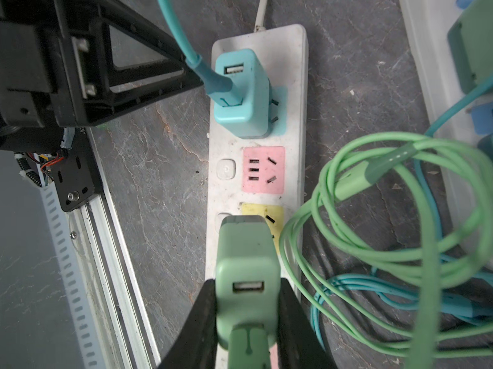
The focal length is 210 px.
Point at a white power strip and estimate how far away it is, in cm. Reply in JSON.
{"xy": [278, 45], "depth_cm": 15.6}
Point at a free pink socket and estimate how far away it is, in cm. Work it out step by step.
Pixel: (264, 160)
Opposite edges: (263, 192), (264, 146)
Size in pixels = sqrt((264 - 263)**2 + (192 - 146)**2) = 46 px
Physical size ~ 3.3 cm
Distance = focal length * physical size / size in pixels = 210 * 3.3 / 46 = 15.1 cm
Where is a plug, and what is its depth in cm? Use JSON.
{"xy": [245, 118], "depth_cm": 11.6}
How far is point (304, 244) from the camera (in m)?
0.179
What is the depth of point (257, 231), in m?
0.095
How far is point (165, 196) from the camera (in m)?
0.229
